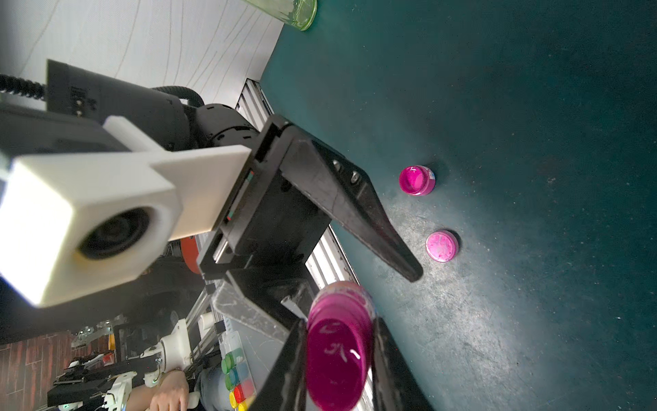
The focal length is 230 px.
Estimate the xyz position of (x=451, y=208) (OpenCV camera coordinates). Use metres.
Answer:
(0.133, 0.008, 0.264)

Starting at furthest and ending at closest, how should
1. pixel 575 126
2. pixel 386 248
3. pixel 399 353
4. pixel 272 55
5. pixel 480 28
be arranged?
pixel 272 55
pixel 480 28
pixel 575 126
pixel 386 248
pixel 399 353

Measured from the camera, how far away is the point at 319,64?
1.350 ft

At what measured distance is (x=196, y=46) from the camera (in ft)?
1.52

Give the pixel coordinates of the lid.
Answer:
(442, 246)

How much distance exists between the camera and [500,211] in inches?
9.16

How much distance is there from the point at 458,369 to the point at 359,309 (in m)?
0.25

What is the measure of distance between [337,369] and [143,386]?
101.6 cm

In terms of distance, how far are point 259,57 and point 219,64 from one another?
87 mm

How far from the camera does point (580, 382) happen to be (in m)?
0.19

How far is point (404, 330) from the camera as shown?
0.982 ft

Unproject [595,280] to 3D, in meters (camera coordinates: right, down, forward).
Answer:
(0.214, 0.061, 0.189)

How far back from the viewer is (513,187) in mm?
225

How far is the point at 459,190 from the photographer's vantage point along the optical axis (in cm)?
25.8

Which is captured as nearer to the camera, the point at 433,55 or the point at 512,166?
the point at 512,166

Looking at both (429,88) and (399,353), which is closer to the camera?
(399,353)

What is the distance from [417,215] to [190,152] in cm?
25.8

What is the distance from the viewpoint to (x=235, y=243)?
4.88 inches
